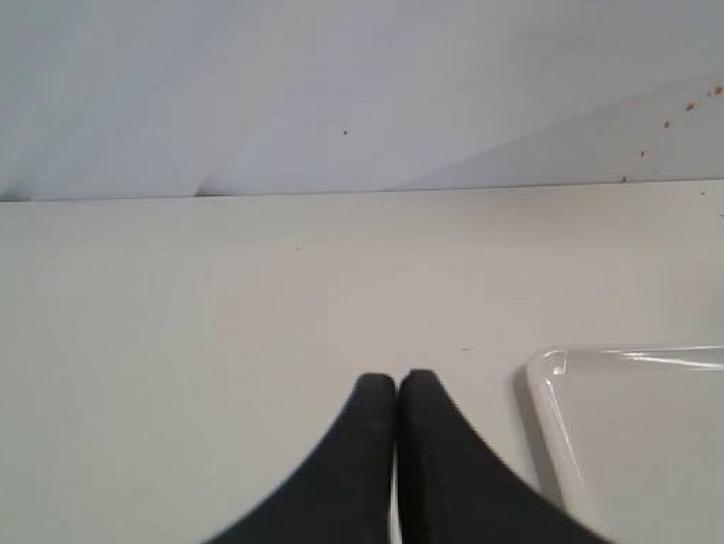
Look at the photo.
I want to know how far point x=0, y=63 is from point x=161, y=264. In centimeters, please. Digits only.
22.7
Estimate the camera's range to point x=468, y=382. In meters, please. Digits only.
0.420
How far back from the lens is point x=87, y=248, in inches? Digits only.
23.6
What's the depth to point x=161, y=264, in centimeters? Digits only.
57.1
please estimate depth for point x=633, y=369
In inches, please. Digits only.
16.6
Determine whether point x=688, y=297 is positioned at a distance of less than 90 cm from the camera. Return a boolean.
true
